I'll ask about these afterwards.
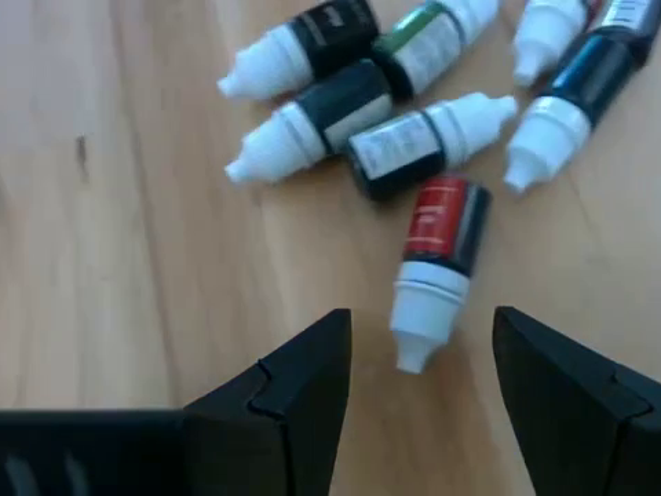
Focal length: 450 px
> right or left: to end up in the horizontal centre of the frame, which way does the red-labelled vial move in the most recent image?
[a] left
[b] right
[a]
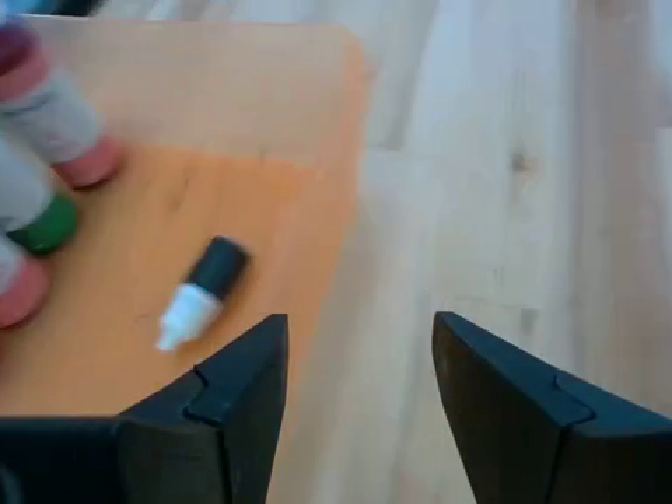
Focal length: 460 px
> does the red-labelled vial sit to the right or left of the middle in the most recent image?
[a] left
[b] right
[a]
